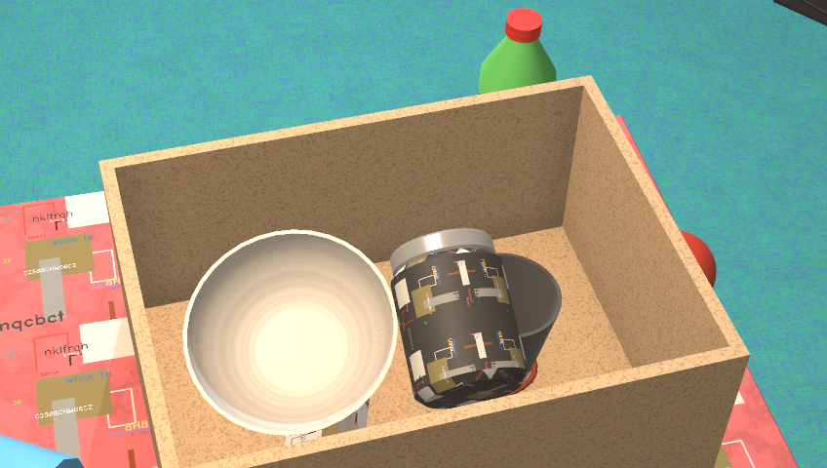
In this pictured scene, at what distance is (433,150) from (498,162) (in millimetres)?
65

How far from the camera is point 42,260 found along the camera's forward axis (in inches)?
49.00

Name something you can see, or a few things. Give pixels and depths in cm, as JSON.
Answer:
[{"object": "bowl", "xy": [290, 332], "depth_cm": 107.4}]

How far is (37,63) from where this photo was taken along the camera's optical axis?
2519mm

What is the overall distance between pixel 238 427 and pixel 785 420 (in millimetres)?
1136

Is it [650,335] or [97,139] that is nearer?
[650,335]

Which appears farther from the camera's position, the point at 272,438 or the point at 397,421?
the point at 272,438

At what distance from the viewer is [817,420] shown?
204.3 centimetres

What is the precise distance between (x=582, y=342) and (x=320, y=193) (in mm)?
251

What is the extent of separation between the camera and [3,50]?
2.54 metres

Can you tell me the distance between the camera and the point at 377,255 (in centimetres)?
124.4

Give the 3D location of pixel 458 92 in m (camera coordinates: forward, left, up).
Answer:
(2.501, -0.079, 0.247)

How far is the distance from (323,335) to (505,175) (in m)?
0.24

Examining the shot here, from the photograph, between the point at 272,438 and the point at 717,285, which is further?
the point at 717,285

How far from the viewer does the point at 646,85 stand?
252.8cm

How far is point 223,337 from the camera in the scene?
106.5 cm

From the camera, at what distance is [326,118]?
8.021 ft

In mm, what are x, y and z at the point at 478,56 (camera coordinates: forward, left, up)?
(2569, -116, 318)
